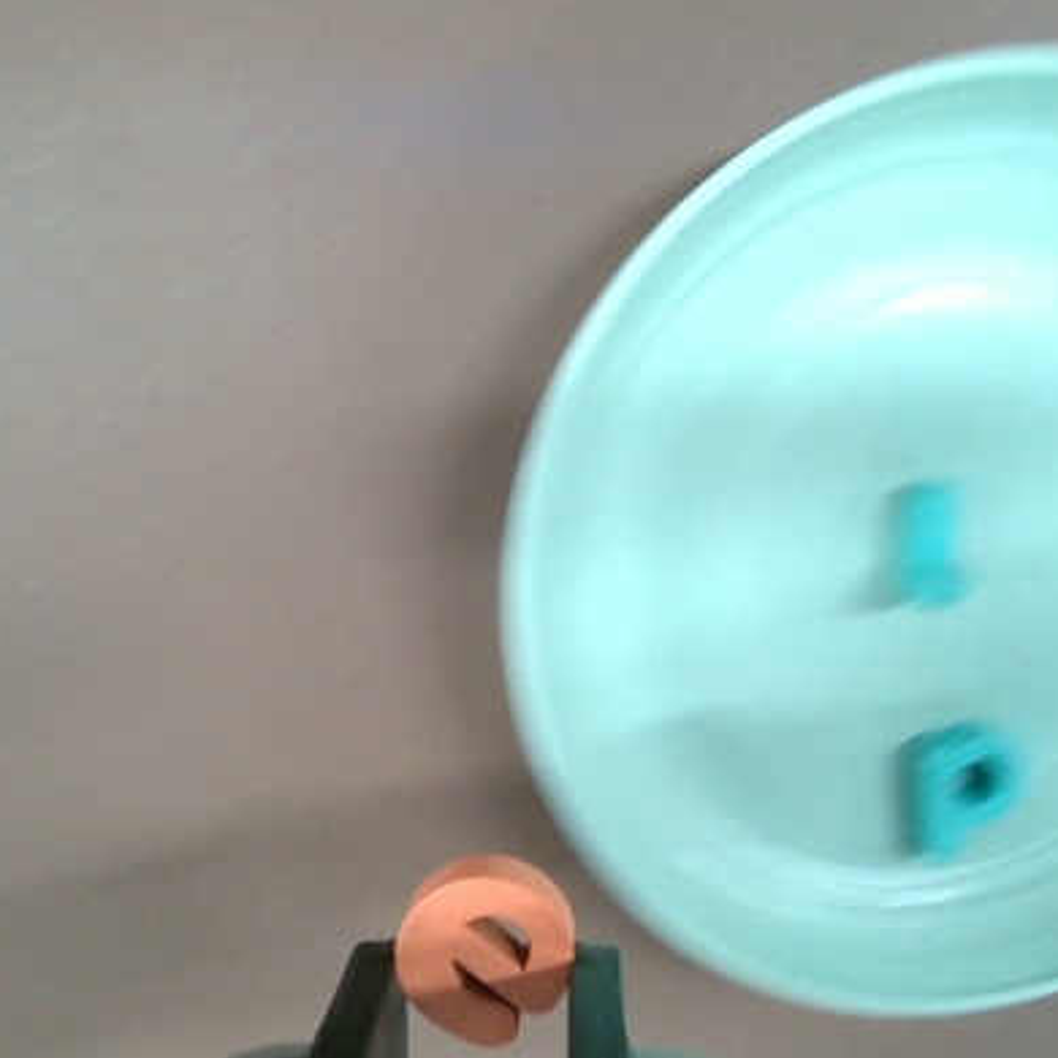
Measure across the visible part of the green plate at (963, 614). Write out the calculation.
Actual span ≈ 19.8 cm
Endpoints: (963, 58), (963, 1010)
Apparent span = 1010 - 58 = 952 px
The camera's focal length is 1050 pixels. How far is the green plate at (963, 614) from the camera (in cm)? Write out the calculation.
Depth = focal length × actual span / apparent span = 1050 × 19.8 / 952 = 21.8 cm
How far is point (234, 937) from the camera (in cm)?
24.7
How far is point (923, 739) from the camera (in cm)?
24.4
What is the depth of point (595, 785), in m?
0.222
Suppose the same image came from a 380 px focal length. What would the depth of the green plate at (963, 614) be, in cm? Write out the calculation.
Depth = focal length × actual span / apparent span = 380 × 19.8 / 952 = 7.9 cm
